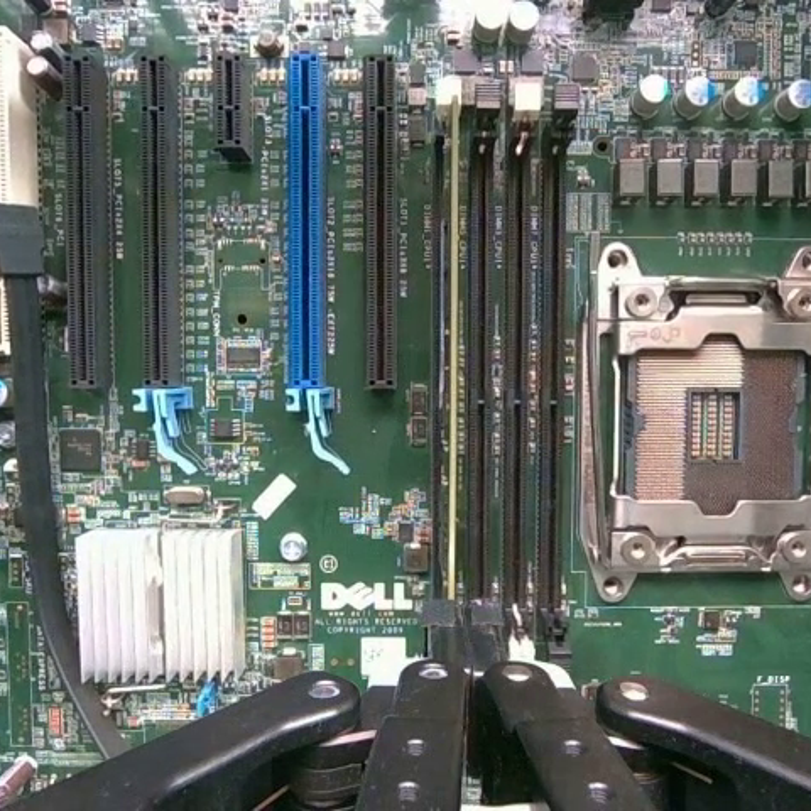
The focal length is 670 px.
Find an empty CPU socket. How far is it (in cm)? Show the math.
Position in the image: (712, 423)
Edges: (713, 279), (713, 571)
Apparent size = 571 - 279 = 292 px
Actual size ≈ 8.4 cm
Depth = focal length × actual size / apparent size = 670 × 8.4 / 292 = 19.3 cm
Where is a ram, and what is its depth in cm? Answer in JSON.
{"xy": [455, 372], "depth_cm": 18.8}
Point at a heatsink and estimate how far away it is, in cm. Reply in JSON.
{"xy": [159, 600], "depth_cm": 18.7}
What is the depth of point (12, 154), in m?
0.18
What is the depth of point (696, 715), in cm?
9.5
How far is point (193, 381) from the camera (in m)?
0.19
